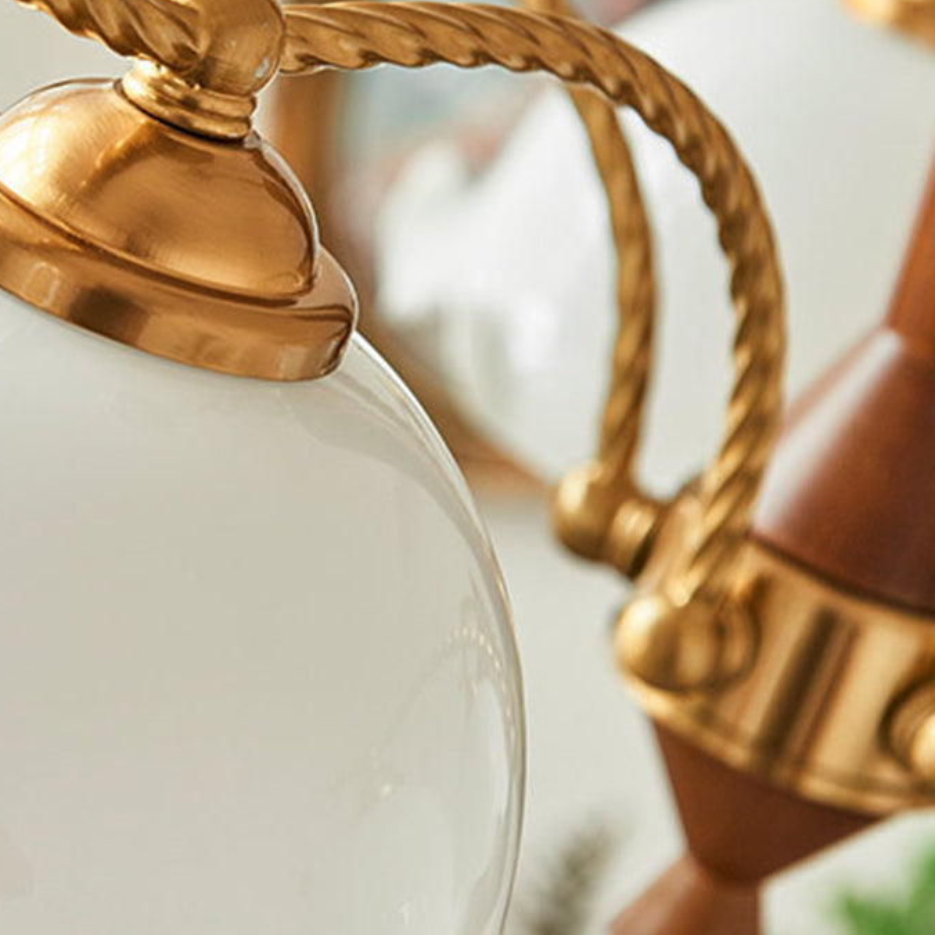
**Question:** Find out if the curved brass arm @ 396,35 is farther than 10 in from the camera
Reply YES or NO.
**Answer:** YES

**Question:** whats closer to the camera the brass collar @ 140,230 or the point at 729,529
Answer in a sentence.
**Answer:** Out of the brass collar @ 140,230 and the point at 729,529, closest to the camera is the brass collar @ 140,230.

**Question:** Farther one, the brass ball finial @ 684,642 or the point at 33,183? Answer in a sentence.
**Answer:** Looking at the brass ball finial @ 684,642 and the point at 33,183, the one further back is the brass ball finial @ 684,642.

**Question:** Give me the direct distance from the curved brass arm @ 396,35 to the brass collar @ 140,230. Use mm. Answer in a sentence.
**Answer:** distance from the curved brass arm @ 396,35 to the brass collar @ 140,230 is roughly 71 mm

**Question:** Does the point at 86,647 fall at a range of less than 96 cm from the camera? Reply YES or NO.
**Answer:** YES

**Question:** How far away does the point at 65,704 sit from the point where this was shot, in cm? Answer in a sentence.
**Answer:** The point at 65,704 lies at roughly 55.3 cm from the camera.

